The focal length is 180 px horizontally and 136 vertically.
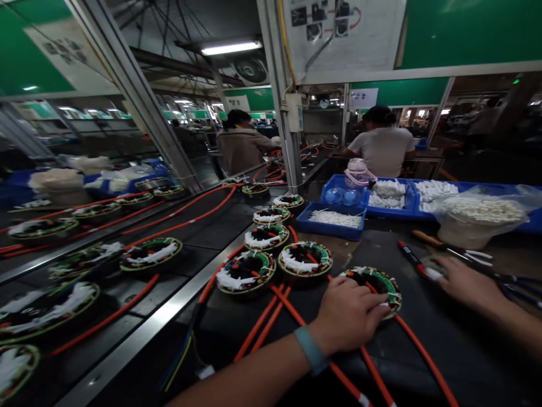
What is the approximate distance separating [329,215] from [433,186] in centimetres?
40.1

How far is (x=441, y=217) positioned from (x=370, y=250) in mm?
239

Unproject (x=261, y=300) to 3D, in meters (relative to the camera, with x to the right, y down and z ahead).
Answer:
(-0.016, 0.264, 0.382)

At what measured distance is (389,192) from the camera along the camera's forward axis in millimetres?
606

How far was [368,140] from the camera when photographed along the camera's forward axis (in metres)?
1.126

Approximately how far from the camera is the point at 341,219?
54.7cm

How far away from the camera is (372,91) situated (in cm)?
155.5

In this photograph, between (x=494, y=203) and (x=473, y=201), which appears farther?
(x=473, y=201)

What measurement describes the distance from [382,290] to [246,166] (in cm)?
171.2

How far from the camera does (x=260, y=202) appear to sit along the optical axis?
849 millimetres

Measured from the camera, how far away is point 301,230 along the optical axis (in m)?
0.545

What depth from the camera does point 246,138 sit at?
166.1 cm

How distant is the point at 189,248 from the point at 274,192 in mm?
477

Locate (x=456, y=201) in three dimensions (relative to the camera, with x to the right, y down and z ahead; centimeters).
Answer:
(44.3, -0.7, 33.0)

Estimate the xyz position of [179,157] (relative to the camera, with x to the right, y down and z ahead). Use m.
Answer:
(-0.393, -0.277, 0.933)

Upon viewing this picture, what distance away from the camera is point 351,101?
1.578 m

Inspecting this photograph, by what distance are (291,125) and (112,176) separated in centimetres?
91.3

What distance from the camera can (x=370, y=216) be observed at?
1.774ft

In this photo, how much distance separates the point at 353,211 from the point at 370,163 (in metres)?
0.919
